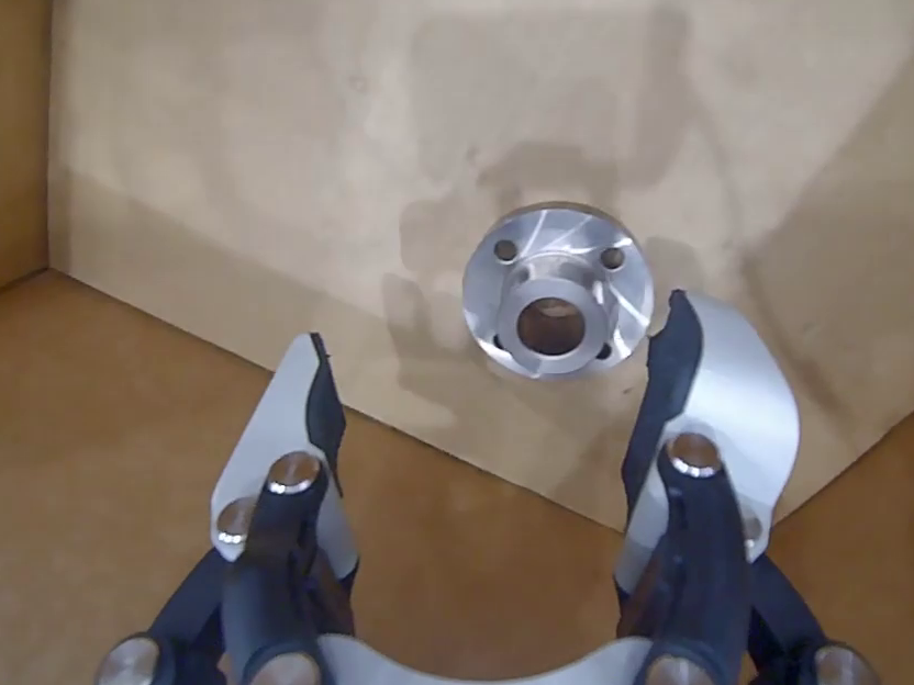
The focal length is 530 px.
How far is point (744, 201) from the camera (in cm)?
13.9
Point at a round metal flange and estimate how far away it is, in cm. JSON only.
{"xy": [558, 284], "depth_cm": 13.7}
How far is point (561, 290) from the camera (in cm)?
13.7
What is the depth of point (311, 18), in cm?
13.3
